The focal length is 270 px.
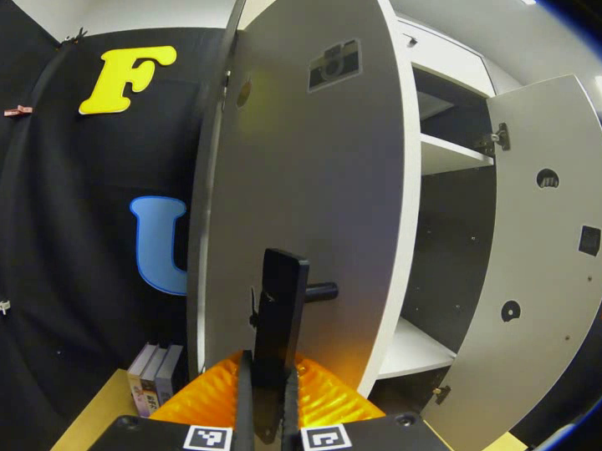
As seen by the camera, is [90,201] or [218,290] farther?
[90,201]

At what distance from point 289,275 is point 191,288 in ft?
0.811

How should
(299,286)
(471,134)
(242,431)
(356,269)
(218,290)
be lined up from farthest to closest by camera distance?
(471,134) > (218,290) > (356,269) > (299,286) > (242,431)

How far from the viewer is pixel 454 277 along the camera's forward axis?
1.733ft

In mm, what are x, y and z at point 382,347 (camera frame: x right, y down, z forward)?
(43, 68, 116)

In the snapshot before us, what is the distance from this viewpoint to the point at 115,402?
45.2 cm

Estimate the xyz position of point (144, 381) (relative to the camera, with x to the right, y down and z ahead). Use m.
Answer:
(-0.304, 0.360, 0.383)

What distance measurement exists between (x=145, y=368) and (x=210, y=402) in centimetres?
51.2

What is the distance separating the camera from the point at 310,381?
0.339ft

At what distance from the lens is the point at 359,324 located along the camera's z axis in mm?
124

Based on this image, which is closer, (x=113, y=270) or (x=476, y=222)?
(x=476, y=222)

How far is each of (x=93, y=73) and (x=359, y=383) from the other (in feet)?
3.442

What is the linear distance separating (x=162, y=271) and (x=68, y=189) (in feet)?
1.358

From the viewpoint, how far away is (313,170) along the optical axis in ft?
0.526

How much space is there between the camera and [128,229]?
631 mm

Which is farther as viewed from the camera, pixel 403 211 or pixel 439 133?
pixel 439 133

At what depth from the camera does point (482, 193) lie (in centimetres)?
46.0

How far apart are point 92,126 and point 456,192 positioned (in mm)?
1003

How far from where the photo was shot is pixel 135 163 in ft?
2.045

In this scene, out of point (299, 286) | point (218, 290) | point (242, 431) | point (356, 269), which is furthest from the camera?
point (218, 290)

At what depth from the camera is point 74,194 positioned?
0.567 metres

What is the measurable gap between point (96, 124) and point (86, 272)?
1.685 feet

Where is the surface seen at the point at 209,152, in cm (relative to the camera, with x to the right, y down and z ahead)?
(-10.8, -10.2, 30.0)
